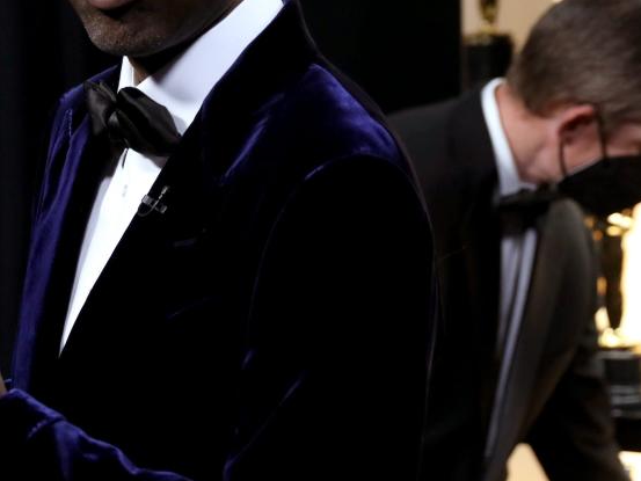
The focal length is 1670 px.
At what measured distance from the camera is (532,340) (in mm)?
2626

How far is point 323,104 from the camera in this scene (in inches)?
47.6

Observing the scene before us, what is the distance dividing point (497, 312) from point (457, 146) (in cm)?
26

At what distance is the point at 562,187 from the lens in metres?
2.60

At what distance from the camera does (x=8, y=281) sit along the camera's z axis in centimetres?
262

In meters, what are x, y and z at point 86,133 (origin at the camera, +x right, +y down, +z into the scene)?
(-0.20, -0.09, 1.39)

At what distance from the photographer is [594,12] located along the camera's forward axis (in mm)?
2494

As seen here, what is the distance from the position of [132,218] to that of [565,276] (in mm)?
1566

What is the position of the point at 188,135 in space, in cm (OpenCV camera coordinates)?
(-10, -8, 123)

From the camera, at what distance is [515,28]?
2.85 metres

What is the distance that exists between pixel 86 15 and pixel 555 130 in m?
1.44

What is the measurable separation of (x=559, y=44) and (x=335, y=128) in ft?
4.50

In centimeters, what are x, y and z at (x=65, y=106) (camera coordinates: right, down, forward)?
(-23, -12, 149)

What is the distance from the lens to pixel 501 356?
2.63m

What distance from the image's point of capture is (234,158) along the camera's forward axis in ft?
4.00

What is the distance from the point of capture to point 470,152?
8.35 feet
